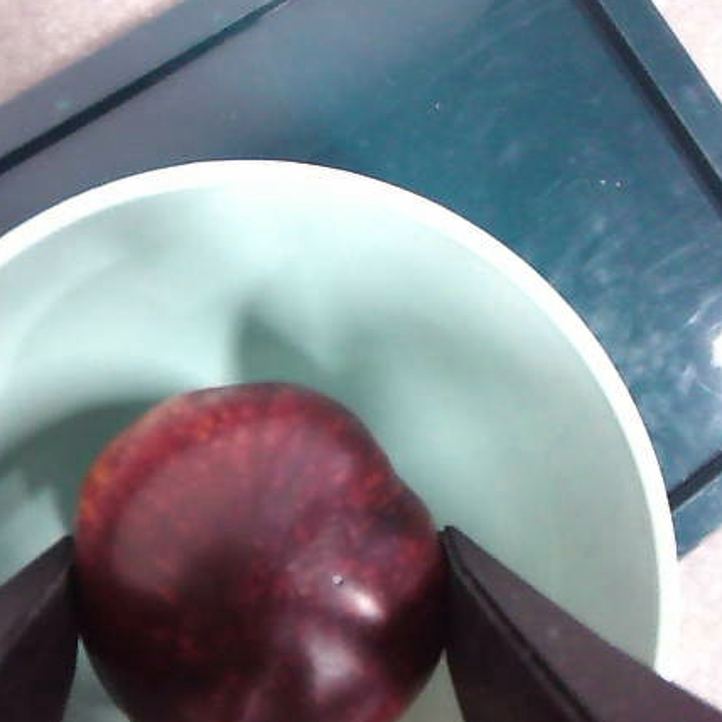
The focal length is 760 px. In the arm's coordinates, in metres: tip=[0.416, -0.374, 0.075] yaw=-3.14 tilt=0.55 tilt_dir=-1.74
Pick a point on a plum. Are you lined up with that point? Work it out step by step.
Plum: at (260, 572)
Where the gripper would land: (270, 554)
Error right in the image ~ -0.005 m
Error up in the image ~ -0.001 m
Image right, in the arm's axes = (cos(yaw), sin(yaw)) = (cos(-3.14), sin(-3.14)) = (-1.000, -0.002)
Image up, in the arm's axes = (-sin(yaw), cos(yaw)) = (0.002, -1.000)
Move = error right * image right + error up * image up = -0.005 * (-1.000, -0.002) + (-0.001) * (0.002, -1.000) = (0.005, 0.001) m
New position = tip + move = (0.416, -0.374) + (0.005, 0.001) = (0.421, -0.373) m
Distance to move = sqrt(0.005**2 + 0.001**2) = 0.005 m
Lined up (within 0.02 m)? 0.005 < 0.02, so yes
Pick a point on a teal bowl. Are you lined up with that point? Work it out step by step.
Teal bowl: at (387, 302)
Where the gripper would land: (270, 554)
Error right in the image ~ 0.021 m
Error up in the image ~ 0.043 m
Image right, in the arm's axes = (cos(yaw), sin(yaw)) = (cos(-3.14), sin(-3.14)) = (-1.000, -0.002)
Image up, in the arm's axes = (-sin(yaw), cos(yaw)) = (0.002, -1.000)
Move = error right * image right + error up * image up = 0.021 * (-1.000, -0.002) + 0.043 * (0.002, -1.000) = (-0.021, -0.043) m
New position = tip + move = (0.416, -0.374) + (-0.021, -0.043) = (0.395, -0.417) m
Distance to move = sqrt((-0.021)**2 + (-0.043)**2) = 0.048 m
Lined up (within 0.02 m)? 0.048 >= 0.02, so no
